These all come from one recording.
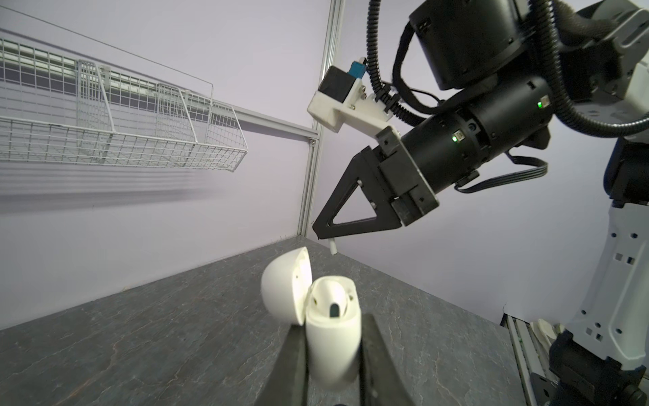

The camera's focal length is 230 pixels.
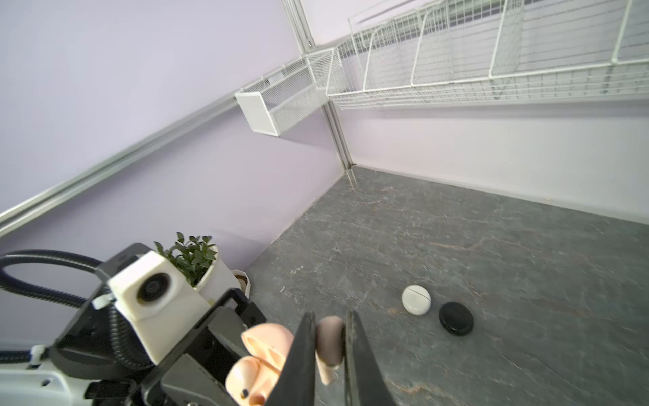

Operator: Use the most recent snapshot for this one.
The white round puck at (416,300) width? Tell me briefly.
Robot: I'd estimate 2.0 in.
